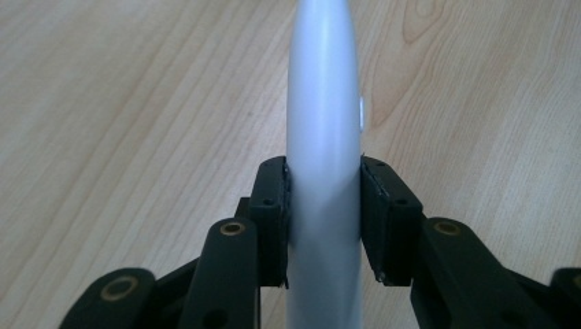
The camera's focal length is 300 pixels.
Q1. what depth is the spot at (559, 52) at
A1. 172 mm

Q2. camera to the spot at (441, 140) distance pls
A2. 165 mm

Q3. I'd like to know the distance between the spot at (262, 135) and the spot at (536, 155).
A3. 152 mm

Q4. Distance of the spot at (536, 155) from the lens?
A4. 163 mm

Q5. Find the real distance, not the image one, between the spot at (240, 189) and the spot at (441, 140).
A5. 114 mm

